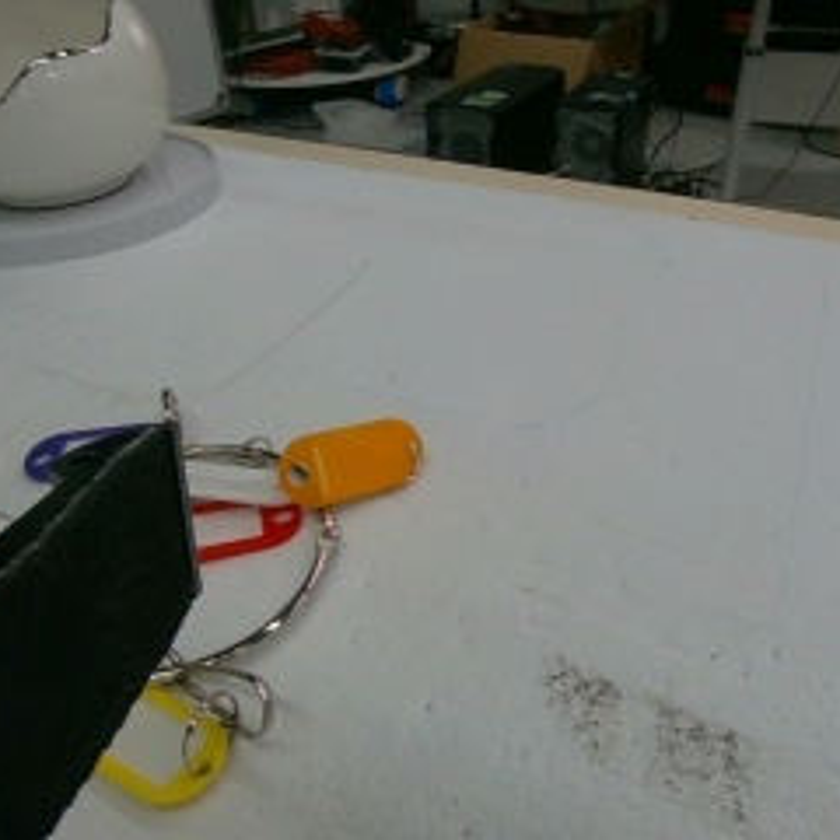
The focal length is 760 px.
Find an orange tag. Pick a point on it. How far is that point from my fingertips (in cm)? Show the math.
Where the fingertips would meet: pixel (533, 463), depth ≈ 11.2 cm
Orange tag: pixel (351, 463), depth ≈ 22.8 cm
Ahead = object depth − fingertip depth = 22.8 − 11.2 = 11.6 cm
Right of the fingertips ≈ -4.5 cm
Down from the fingertips ≈ 0.7 cm
Straight-line distance = √(ahead² + right² + down²) = √(11.6² + (-4.5)² + 0.7²) = 12.5 cm
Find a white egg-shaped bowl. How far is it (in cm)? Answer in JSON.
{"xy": [22, 82], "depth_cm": 33.5}
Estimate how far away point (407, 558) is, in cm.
21.8
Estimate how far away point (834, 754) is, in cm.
17.0
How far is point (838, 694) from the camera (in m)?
0.181
